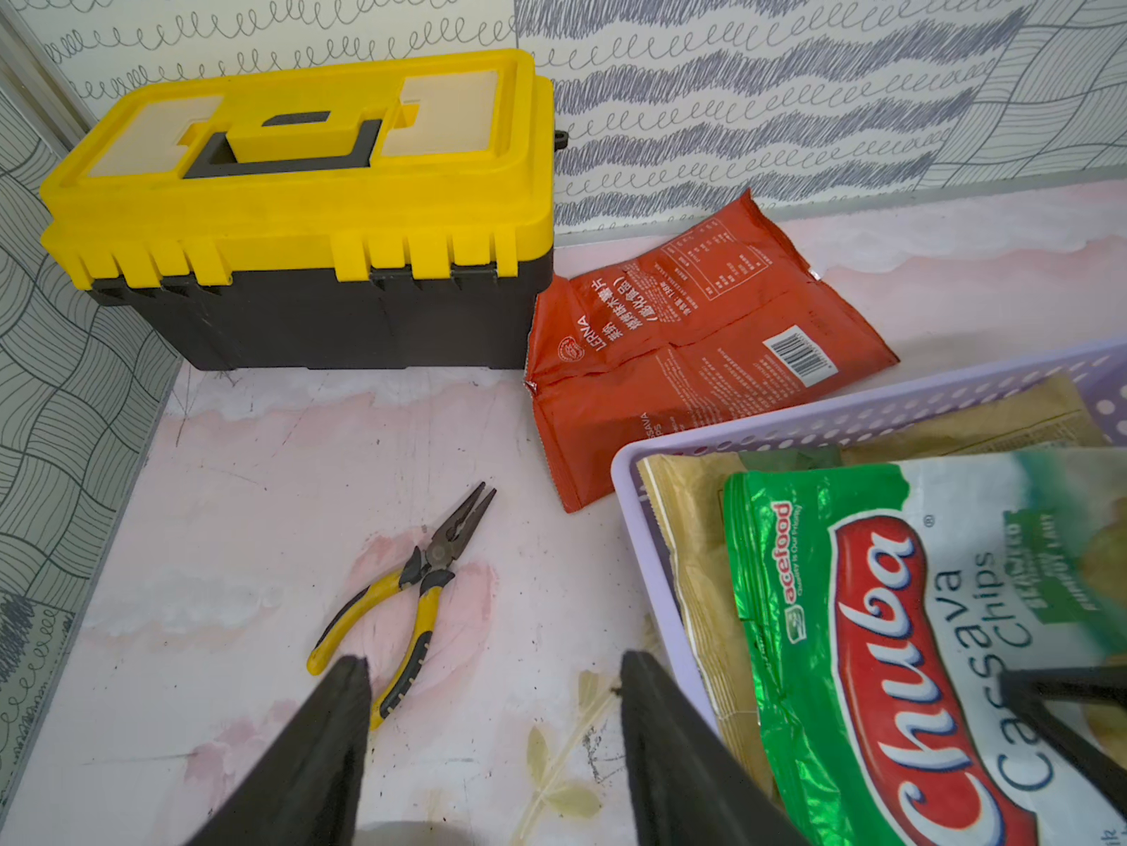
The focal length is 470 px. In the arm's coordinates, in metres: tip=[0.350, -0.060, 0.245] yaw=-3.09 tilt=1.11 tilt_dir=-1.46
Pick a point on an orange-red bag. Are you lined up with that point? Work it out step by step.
Orange-red bag: pixel (693, 336)
Spot straight below the gripper: (545, 749)
Gap right in the picture: about 0.144 m
Gap up in the picture: about 0.268 m
Picture right, in the arm's axes = (cos(yaw), sin(yaw)) = (cos(-3.09), sin(-3.09)) = (-0.999, -0.052)
Picture up, in the arm's axes = (-sin(yaw), cos(yaw)) = (0.052, -0.999)
Move = gap right * picture right + gap up * picture up = 0.144 * (-0.999, -0.052) + 0.268 * (0.052, -0.999) = (-0.130, -0.275) m
New position = tip + move = (0.350, -0.060) + (-0.130, -0.275) = (0.220, -0.335) m
Length of the move = sqrt((-0.130)^2 + (-0.275)^2) = 0.304 m
Lined up (within 0.02 m)? 0.304 >= 0.02, so no
